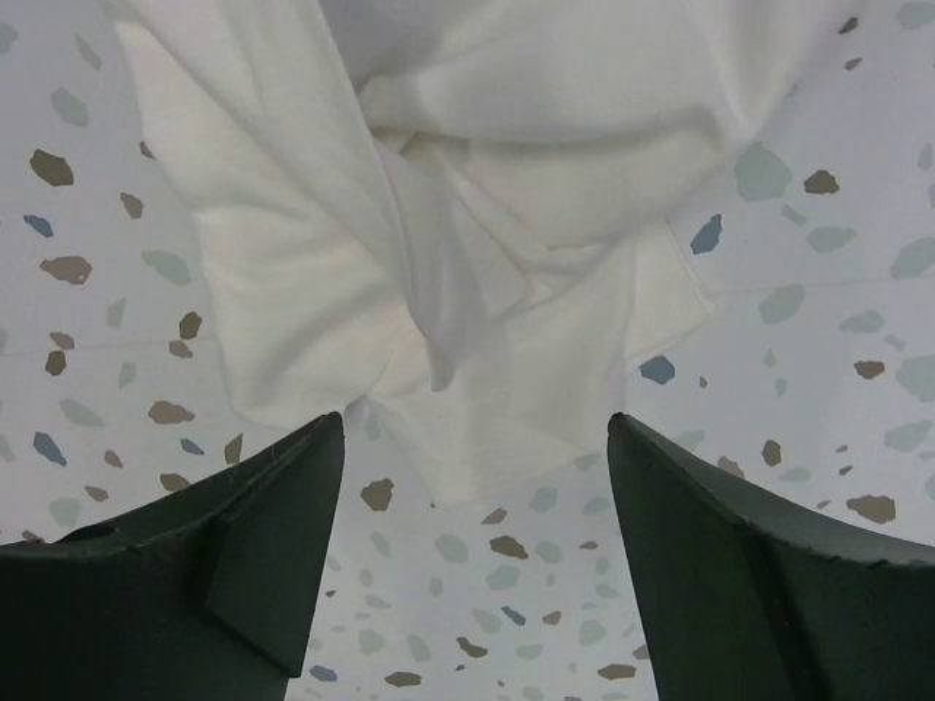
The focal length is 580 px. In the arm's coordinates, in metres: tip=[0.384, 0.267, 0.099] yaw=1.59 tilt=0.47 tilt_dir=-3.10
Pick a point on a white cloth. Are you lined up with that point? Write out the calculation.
White cloth: at (430, 189)
Going straight down, the gripper lands at: (478, 319)
Gap right in the image: about -0.015 m
Gap up in the image: about 0.052 m
Image right, in the arm's axes = (cos(yaw), sin(yaw)) = (cos(1.59), sin(1.59)) = (-0.019, 1.000)
Image up, in the arm's axes = (-sin(yaw), cos(yaw)) = (-1.000, -0.019)
Move = gap right * image right + gap up * image up = -0.015 * (-0.019, 1.000) + 0.052 * (-1.000, -0.019) = (-0.052, -0.016) m
New position = tip + move = (0.384, 0.267) + (-0.052, -0.016) = (0.332, 0.251) m
Length of the move = sqrt((-0.052)^2 + (-0.016)^2) = 0.054 m
Lined up (within 0.02 m)? 0.054 >= 0.02, so no
